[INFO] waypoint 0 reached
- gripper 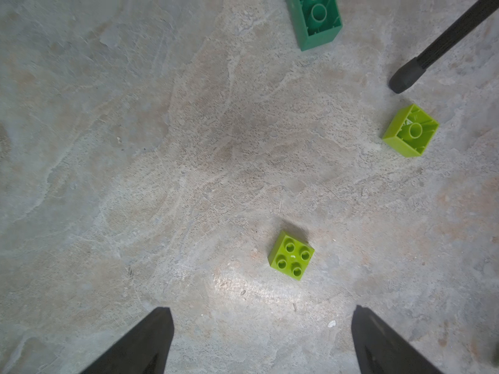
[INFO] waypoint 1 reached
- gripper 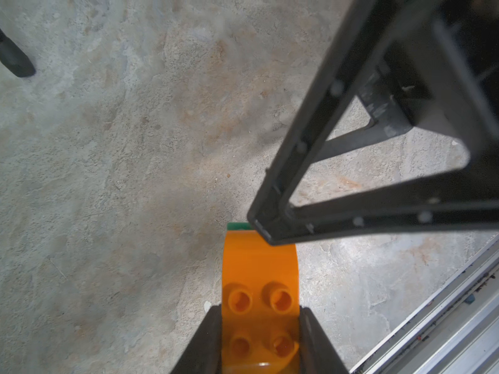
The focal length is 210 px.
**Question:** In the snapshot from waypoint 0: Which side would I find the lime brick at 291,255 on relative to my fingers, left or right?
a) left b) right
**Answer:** b)

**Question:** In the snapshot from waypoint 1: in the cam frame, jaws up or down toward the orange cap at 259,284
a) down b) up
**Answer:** b)

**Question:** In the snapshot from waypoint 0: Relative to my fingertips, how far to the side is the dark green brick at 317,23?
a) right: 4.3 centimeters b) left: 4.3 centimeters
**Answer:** a)

